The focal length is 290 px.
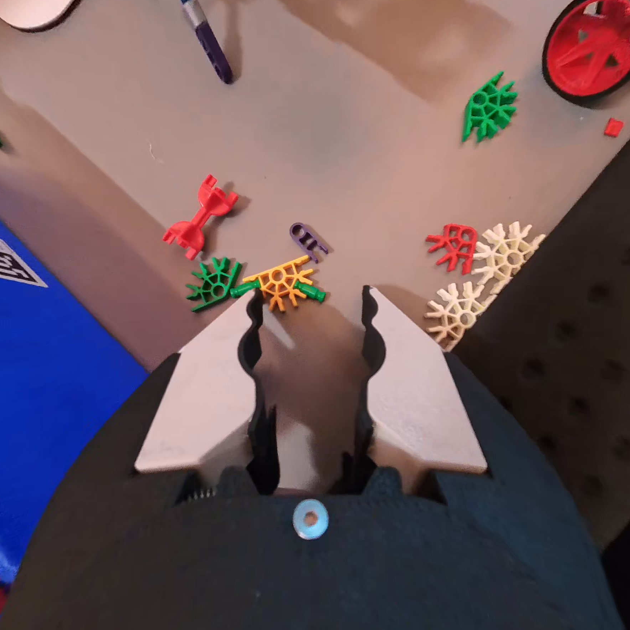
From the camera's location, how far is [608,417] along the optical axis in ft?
0.398

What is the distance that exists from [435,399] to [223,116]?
0.615ft

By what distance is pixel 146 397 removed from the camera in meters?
0.076

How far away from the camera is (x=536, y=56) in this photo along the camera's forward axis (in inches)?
6.17

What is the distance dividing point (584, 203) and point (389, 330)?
121mm

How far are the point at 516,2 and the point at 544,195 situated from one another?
0.354 feet

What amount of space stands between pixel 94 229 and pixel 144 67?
4.04 inches

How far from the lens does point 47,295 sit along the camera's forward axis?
0.145 metres

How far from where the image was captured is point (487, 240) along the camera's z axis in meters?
0.150

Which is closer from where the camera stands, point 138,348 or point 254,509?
point 254,509

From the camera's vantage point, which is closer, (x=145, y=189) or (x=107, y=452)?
(x=107, y=452)

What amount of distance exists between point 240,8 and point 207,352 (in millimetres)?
210

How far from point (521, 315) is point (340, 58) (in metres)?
0.170

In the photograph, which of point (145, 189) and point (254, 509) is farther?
point (145, 189)

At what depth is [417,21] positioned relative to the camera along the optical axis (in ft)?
0.537

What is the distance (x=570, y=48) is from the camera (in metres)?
0.144

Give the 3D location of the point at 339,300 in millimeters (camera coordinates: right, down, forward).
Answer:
(13, -7, 157)

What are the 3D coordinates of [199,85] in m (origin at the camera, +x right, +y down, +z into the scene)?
(-0.068, -0.135, 0.172)

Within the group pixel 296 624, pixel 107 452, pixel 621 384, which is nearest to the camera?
pixel 296 624

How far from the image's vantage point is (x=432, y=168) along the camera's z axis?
157 mm

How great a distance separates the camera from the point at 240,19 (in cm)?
17.3

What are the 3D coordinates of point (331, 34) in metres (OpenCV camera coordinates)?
(0.010, -0.160, 0.168)

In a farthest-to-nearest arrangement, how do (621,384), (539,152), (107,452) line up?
(539,152)
(621,384)
(107,452)
